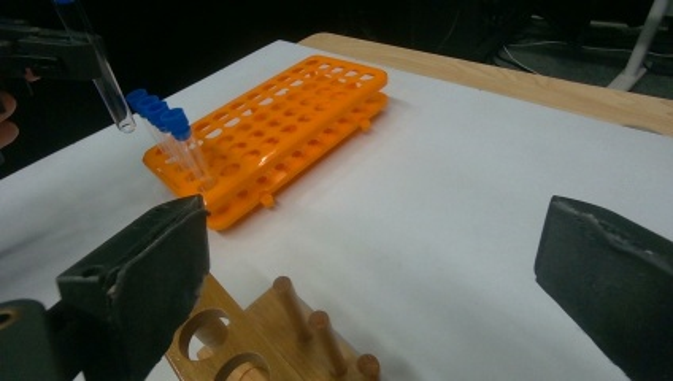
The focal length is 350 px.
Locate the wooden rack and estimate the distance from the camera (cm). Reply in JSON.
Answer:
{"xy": [262, 342], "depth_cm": 14.0}

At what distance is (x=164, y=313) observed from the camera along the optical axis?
2.72 inches

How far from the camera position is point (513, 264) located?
9.34 inches

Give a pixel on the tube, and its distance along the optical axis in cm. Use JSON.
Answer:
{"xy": [108, 78], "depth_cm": 23.7}

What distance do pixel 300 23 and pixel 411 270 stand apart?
138.0 cm

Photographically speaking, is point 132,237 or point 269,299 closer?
point 132,237

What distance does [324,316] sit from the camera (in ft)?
0.514

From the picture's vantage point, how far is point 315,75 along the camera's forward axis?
0.406m

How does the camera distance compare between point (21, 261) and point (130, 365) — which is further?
point (21, 261)

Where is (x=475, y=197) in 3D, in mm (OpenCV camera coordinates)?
(116, 6, 285)

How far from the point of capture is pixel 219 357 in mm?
138

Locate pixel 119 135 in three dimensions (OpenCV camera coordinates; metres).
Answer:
(-0.301, -0.076, 0.478)

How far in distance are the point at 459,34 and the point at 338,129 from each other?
4.577 ft

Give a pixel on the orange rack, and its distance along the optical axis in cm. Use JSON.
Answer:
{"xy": [294, 119], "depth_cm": 33.3}

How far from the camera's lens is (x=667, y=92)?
1312 mm

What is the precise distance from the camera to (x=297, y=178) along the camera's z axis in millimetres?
344

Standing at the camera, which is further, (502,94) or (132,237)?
(502,94)

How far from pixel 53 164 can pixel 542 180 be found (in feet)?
1.880

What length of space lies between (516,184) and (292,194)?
0.197 m

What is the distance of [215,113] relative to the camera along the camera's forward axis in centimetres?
37.1
